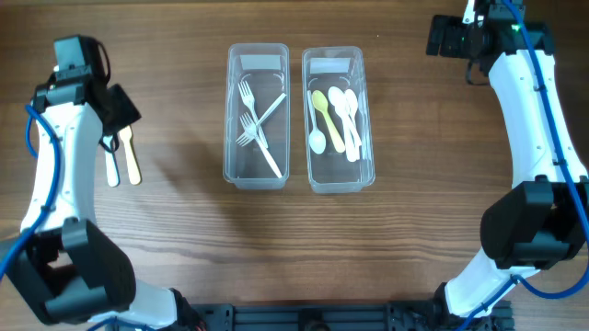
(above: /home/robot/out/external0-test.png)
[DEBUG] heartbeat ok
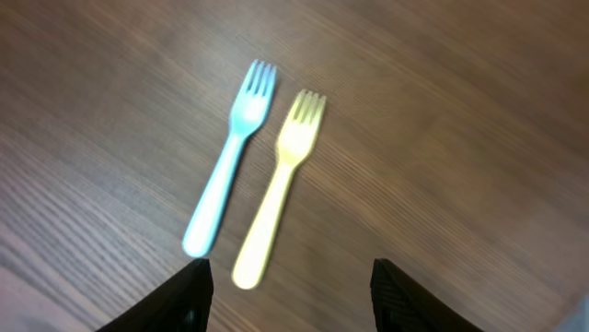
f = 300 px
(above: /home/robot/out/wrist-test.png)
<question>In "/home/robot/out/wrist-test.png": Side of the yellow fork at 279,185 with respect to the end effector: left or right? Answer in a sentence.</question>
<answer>Horizontally, the yellow fork at 279,185 is offset from the gripper to the left.</answer>
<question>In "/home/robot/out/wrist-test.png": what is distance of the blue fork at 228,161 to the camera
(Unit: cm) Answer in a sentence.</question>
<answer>In camera coordinates, the blue fork at 228,161 has a depth of 23.6 cm.</answer>
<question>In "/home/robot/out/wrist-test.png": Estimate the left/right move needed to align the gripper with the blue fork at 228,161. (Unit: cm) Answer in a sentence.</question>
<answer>Lining my fingers up with the blue fork at 228,161 takes a sideways move of 5.2 cm left.</answer>
